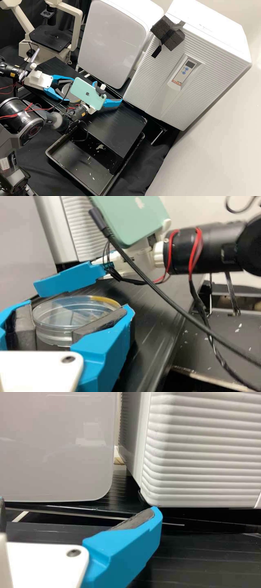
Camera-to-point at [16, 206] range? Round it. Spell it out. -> Fifteen inches
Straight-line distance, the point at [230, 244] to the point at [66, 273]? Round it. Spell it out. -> Nine inches
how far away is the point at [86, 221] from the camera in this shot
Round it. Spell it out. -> Eighteen inches
